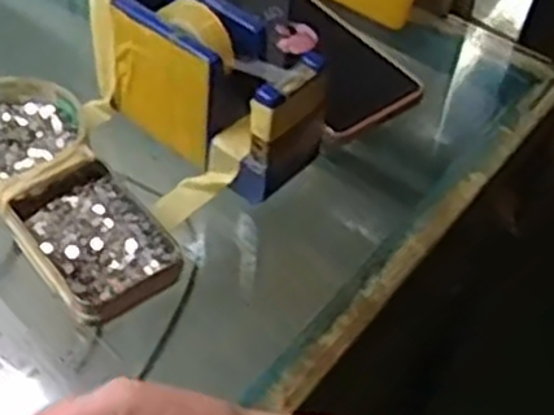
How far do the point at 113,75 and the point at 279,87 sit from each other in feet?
0.379

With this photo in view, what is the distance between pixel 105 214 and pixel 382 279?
150 millimetres

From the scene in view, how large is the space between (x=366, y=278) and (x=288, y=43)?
0.596 feet

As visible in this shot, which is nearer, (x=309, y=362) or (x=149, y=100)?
(x=309, y=362)

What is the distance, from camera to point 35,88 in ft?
1.712

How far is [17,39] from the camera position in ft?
3.269

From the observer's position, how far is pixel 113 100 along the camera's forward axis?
20.73 inches

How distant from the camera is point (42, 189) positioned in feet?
1.581

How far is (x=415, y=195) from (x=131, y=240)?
13.30 inches

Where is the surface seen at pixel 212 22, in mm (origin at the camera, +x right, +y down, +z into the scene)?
(-34, -96, 461)

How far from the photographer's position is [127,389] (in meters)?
0.313

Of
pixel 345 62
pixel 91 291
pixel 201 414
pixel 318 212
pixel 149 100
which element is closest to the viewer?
pixel 201 414

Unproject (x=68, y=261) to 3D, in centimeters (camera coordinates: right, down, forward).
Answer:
(-10.6, 2.7, 44.8)

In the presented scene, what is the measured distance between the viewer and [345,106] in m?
0.603

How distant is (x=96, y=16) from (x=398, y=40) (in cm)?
23.8

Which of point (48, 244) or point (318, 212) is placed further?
point (318, 212)

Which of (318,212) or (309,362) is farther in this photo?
(318,212)

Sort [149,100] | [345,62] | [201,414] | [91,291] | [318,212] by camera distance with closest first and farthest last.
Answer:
[201,414] < [91,291] < [149,100] < [345,62] < [318,212]

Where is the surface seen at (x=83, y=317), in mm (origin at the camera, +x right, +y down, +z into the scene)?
(-93, 53, 424)

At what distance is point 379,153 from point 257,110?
326 millimetres

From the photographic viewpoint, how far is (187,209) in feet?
1.650

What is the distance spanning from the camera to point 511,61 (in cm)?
60.6

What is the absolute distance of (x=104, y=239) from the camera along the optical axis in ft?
1.516
